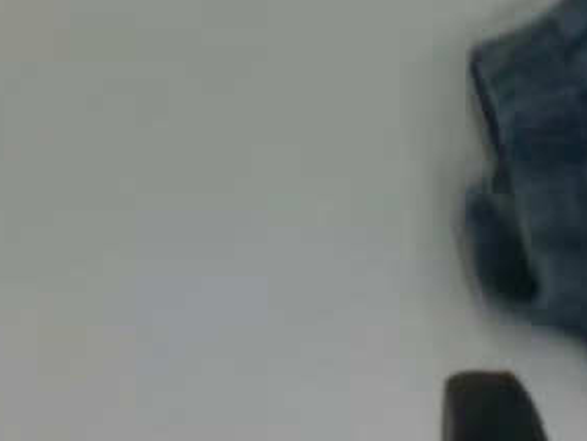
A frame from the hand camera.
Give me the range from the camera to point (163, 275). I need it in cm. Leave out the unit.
50.1
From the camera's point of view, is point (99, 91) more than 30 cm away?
Yes
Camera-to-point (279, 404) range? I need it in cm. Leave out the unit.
47.6
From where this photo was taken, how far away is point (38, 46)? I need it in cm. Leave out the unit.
54.3
